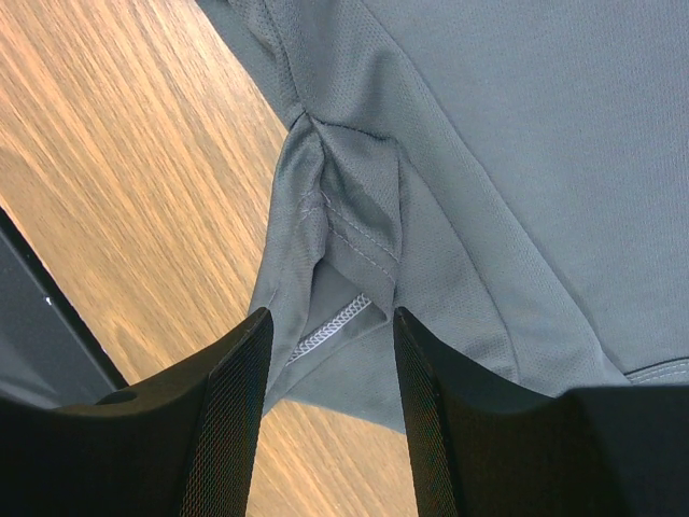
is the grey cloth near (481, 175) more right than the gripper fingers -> Yes.
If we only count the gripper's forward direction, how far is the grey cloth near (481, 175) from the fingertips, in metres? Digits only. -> 0.05
